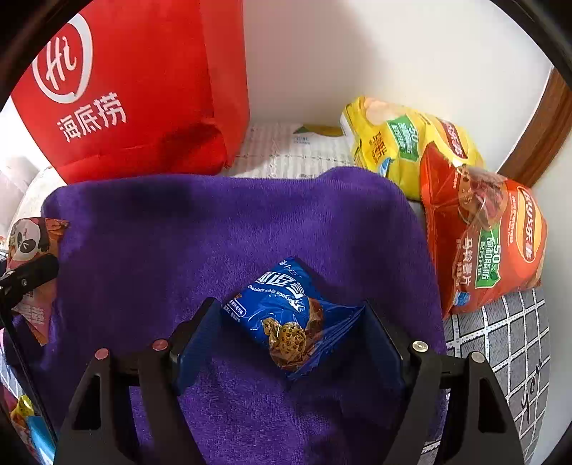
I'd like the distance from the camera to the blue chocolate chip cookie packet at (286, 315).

~102 millimeters

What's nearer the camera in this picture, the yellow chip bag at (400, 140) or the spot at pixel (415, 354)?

The spot at pixel (415, 354)

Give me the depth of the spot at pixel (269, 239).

~135 millimeters

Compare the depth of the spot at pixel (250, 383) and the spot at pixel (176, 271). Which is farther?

The spot at pixel (176, 271)

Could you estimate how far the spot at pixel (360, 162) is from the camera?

~171 millimeters

